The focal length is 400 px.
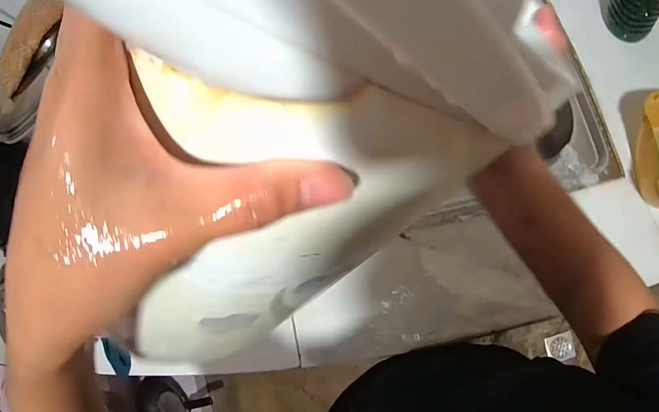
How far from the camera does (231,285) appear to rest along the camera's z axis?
0.179 meters

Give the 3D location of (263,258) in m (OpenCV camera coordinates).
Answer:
(-0.027, 0.022, 0.161)

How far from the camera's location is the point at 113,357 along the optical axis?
55.9 cm

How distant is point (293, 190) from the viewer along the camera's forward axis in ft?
0.358

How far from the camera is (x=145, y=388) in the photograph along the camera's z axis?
4.494 ft

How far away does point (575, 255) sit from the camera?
0.804 ft

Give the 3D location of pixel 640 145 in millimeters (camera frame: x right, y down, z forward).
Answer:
(369, -71, 364)

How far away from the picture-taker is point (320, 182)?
11.3 centimetres

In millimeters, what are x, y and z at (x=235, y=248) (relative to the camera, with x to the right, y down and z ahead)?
(-37, 16, 153)

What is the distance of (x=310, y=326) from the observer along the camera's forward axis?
48.2 centimetres

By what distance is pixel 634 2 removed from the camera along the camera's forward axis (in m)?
0.344

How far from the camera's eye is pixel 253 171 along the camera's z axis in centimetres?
10.7
